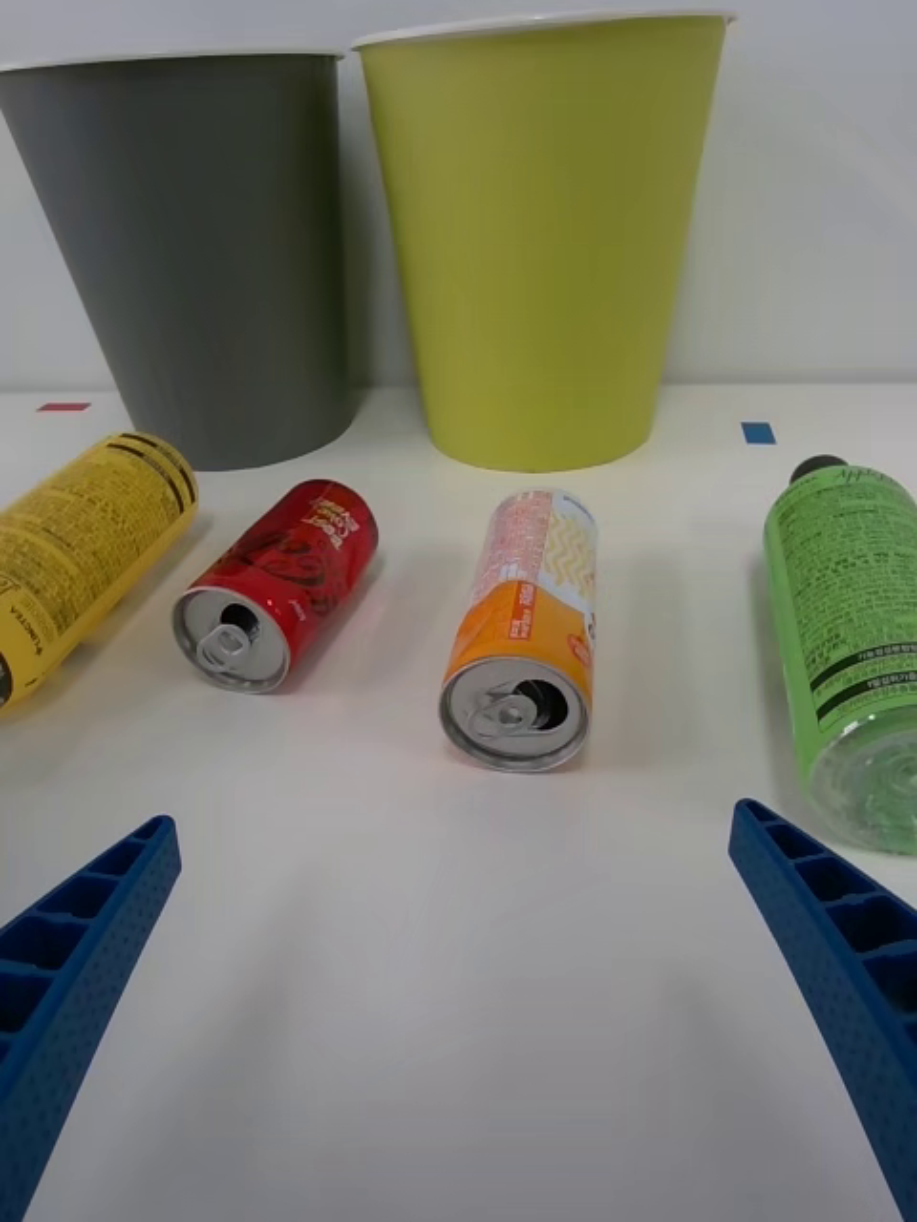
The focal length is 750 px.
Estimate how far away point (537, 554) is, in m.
0.30
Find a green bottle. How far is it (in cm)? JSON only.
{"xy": [851, 648], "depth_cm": 22.8}
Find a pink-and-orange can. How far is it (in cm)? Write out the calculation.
Pixel: (526, 632)
Edge pixels: (463, 617), (593, 643)
Apparent size = √((593 - 463)² + (643 - 617)²) = 133 px
Real size ≈ 4.8 cm
Distance from the camera = focal length × real size / apparent size = 750 × 4.8 / 133 = 27.1 cm
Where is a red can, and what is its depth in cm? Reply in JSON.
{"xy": [283, 581], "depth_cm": 30.5}
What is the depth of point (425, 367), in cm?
47.7
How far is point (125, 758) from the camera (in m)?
0.29
